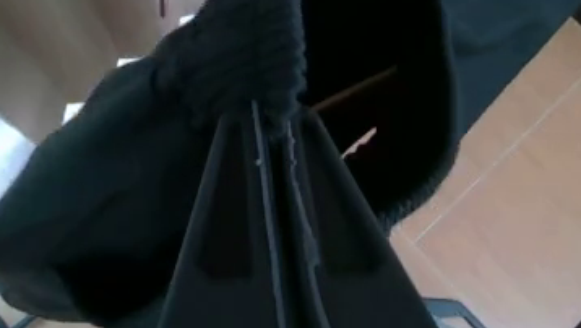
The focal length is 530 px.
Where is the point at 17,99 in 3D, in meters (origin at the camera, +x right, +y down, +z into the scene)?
(-0.556, -0.130, 1.007)

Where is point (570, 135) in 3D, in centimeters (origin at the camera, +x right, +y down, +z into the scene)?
(72.4, -7.6, 145.8)

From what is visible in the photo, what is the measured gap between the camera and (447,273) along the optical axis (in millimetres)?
1323

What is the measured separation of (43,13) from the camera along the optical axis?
862 millimetres

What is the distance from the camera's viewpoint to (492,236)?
1.361 m

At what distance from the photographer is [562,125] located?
4.805ft

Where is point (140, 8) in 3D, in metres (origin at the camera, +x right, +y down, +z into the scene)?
(-0.314, -0.324, 1.058)

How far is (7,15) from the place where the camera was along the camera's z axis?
2.730ft

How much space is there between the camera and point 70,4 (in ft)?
2.929

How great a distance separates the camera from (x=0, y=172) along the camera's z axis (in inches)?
48.68

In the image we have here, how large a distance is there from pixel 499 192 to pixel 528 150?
14.6 centimetres

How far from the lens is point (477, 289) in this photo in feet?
4.340

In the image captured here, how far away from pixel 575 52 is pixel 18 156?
1.520 m

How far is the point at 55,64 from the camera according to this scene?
1.047 meters
